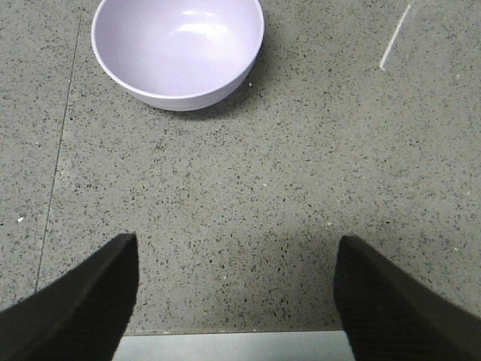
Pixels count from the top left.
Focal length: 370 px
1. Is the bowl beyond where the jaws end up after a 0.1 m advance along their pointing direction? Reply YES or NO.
YES.
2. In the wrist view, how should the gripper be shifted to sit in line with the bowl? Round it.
Left: 0.05 m / up: 0.05 m.
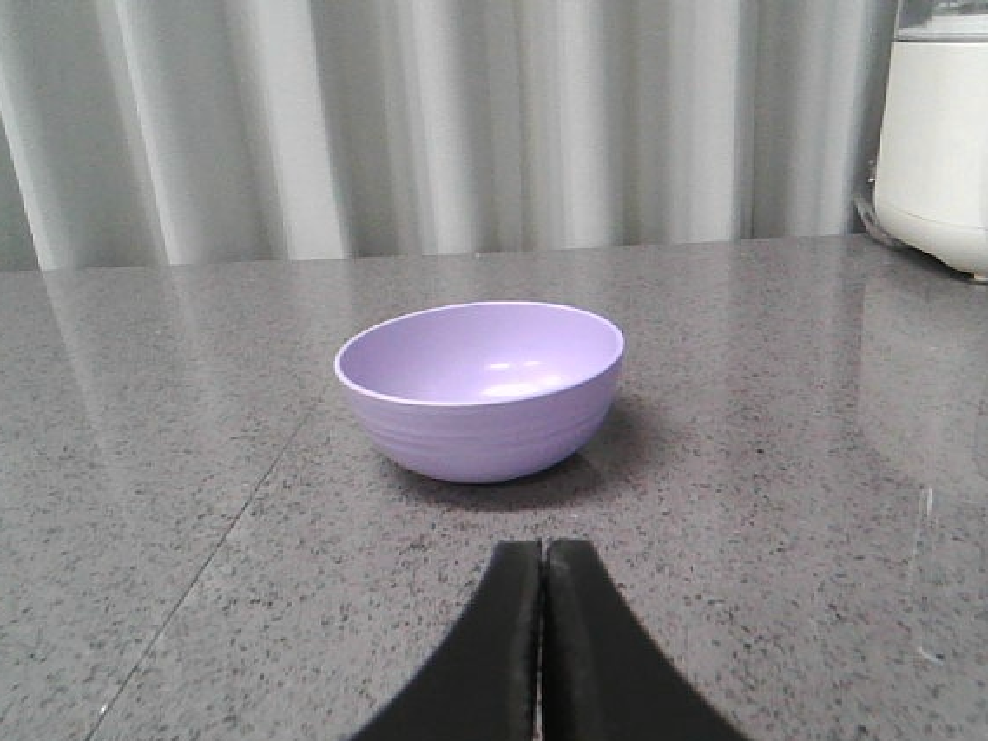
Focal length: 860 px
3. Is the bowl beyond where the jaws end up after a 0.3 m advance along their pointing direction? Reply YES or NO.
NO.
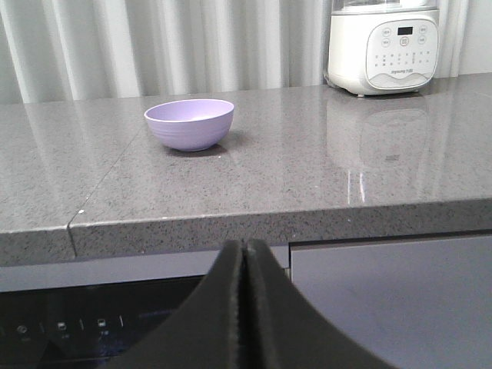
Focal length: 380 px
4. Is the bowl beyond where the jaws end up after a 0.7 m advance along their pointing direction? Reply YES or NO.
NO.
